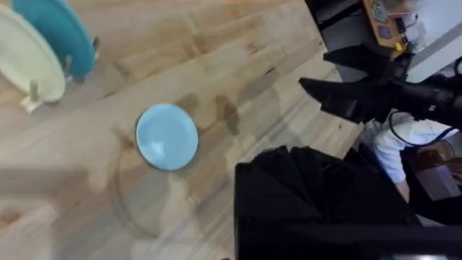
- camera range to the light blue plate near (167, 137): 461mm
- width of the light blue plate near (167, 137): 113mm
